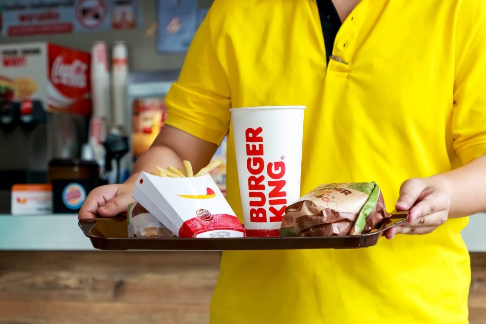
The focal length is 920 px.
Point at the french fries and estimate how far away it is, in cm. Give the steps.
Pixel: (188, 170)
Endpoints: (150, 174), (222, 162)
Span in pixels = sqrt((222 - 150)^2 + (174 - 162)^2) = 73 px
True span ≈ 9.3 cm
Distance from the camera = focal length * true span / span in pixels = 920 * 9.3 / 73 = 117.2 cm
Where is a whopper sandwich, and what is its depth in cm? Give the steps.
Pixel: (335, 210)
Endpoints: (282, 221), (384, 201)
Span in pixels = sqrt((384 - 282)^2 + (221 - 201)^2) = 104 px
True span ≈ 12.4 cm
Distance from the camera = focal length * true span / span in pixels = 920 * 12.4 / 104 = 109.7 cm
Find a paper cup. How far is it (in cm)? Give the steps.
Pixel: (267, 163)
Endpoints: (264, 236), (270, 106)
Span in pixels = sqrt((270 - 264)^2 + (236 - 106)^2) = 130 px
True span ≈ 16.3 cm
Distance from the camera = focal length * true span / span in pixels = 920 * 16.3 / 130 = 115.4 cm
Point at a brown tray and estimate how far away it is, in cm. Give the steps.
Pixel: (120, 240)
Endpoints: (84, 233), (405, 220)
Span in pixels = sqrt((405 - 84)^2 + (233 - 220)^2) = 321 px
True span ≈ 37.0 cm
Distance from the camera = focal length * true span / span in pixels = 920 * 37.0 / 321 = 106.0 cm
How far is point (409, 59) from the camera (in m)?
1.267
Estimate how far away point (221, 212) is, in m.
1.131
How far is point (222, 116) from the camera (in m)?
1.420
